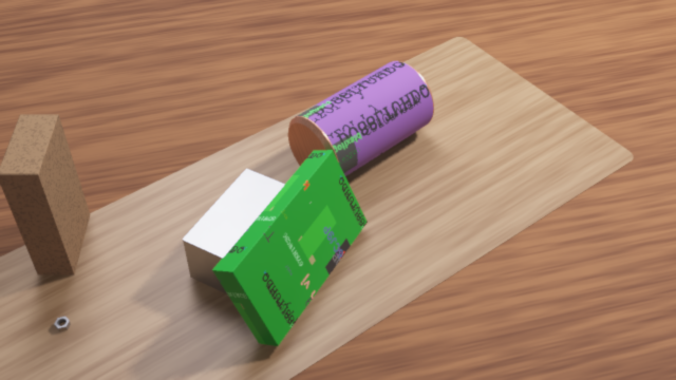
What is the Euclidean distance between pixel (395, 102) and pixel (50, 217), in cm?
about 29.7 cm
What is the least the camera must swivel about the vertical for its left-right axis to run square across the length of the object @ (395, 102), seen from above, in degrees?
about 48 degrees
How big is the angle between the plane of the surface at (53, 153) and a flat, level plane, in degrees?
about 90 degrees
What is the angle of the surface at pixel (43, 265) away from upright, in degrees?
about 0 degrees
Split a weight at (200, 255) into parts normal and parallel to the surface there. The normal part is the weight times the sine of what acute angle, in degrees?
about 0 degrees
